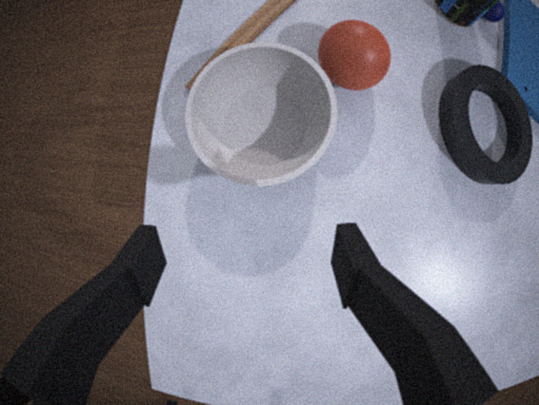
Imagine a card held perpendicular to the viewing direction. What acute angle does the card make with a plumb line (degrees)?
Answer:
85
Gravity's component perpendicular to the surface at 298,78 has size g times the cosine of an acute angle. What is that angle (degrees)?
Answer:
71
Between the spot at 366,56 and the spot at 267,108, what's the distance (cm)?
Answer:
8.9
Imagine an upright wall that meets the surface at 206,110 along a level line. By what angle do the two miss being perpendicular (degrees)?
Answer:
74
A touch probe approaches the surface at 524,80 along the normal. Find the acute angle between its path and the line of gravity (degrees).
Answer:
0
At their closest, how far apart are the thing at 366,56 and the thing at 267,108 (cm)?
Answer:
0.9
